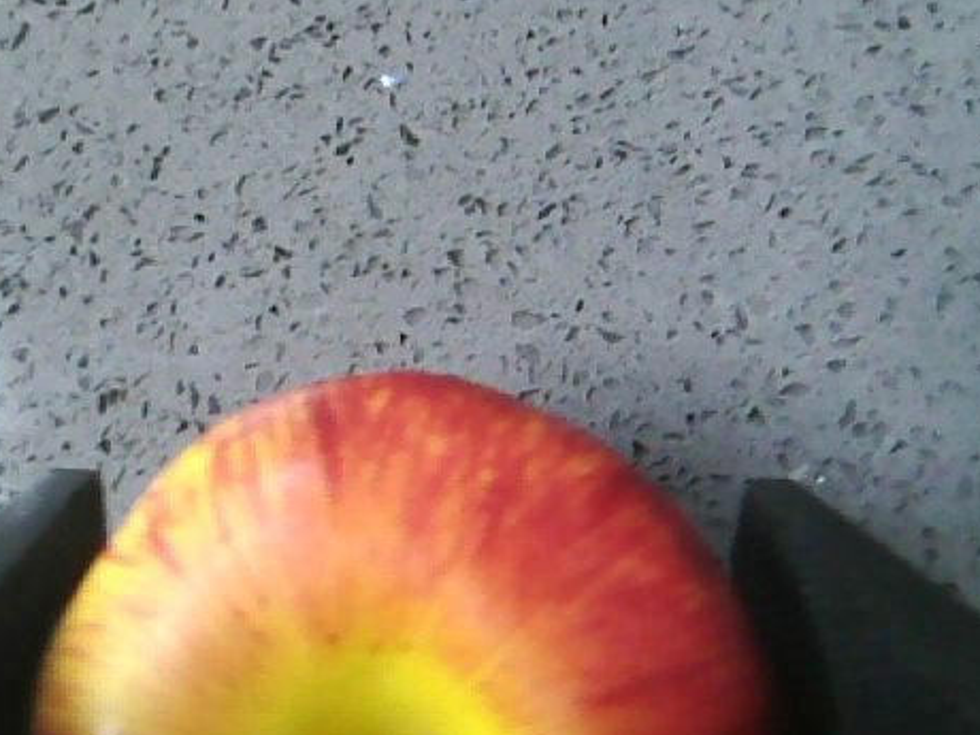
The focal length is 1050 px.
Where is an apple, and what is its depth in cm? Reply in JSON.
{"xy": [403, 608], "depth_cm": 9.1}
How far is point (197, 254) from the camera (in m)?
0.165
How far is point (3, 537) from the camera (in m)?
0.099
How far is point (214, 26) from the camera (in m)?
0.176
